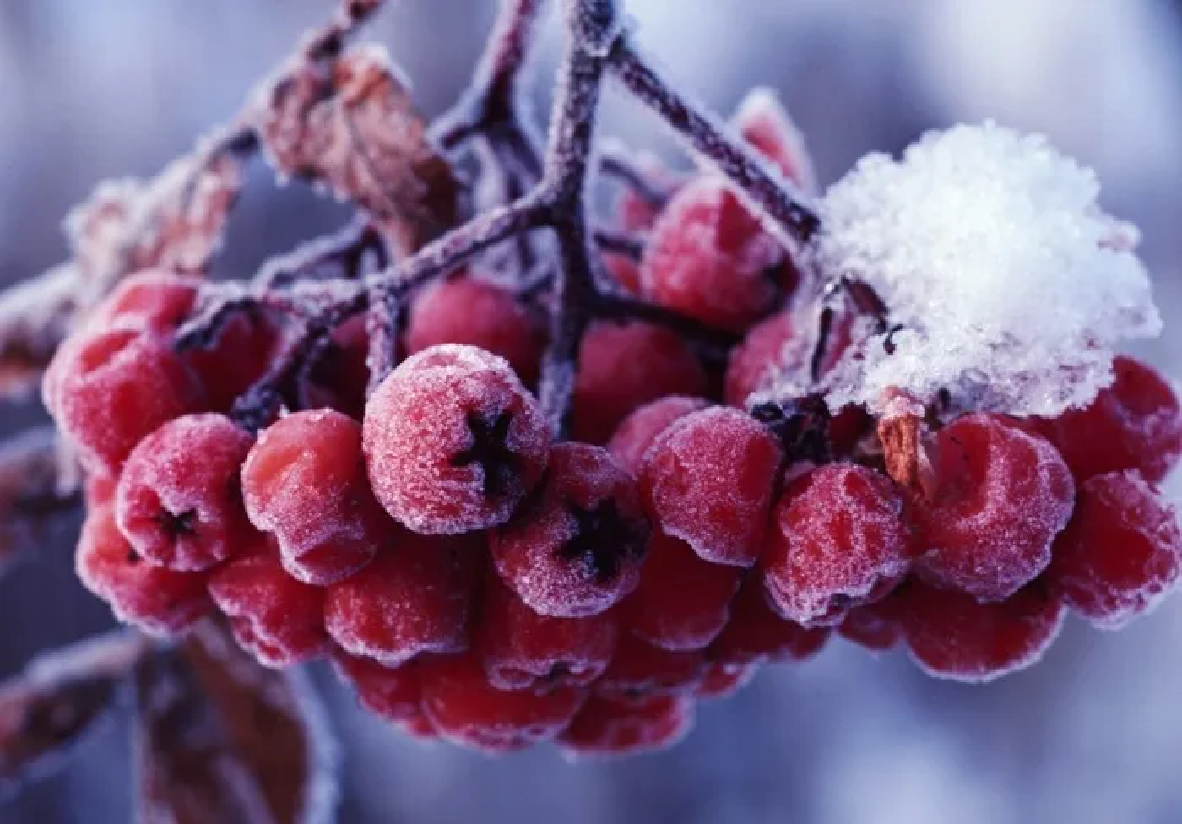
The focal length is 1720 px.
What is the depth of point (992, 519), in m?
0.07
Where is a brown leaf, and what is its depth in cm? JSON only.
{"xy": [360, 142], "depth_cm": 9.0}
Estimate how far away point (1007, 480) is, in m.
0.07
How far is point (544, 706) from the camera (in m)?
0.08
